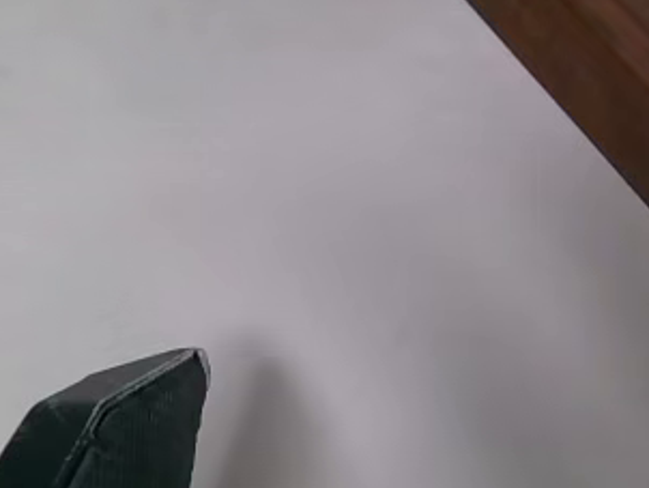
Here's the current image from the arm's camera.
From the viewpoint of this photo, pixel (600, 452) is 5 inches away.
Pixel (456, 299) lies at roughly 5 inches from the camera.
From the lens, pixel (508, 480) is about 4 inches away.
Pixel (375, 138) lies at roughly 6 inches from the camera.
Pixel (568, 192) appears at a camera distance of 6 inches.
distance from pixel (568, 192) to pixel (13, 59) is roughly 4 inches
